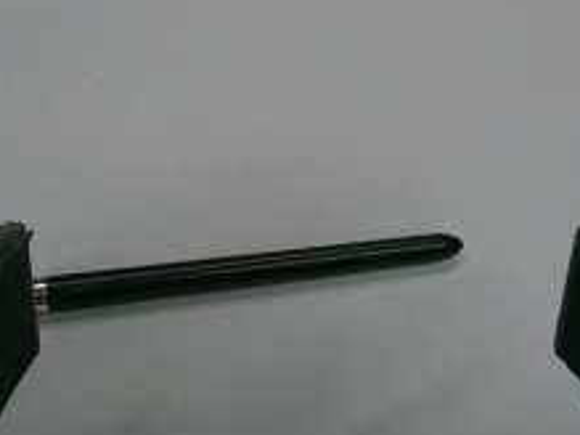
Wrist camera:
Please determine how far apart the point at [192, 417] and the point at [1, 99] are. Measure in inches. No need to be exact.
4 in.
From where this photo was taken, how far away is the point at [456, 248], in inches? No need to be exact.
6 in.
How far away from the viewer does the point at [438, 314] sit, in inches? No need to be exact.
6 in.
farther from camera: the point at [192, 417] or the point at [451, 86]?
The point at [451, 86].
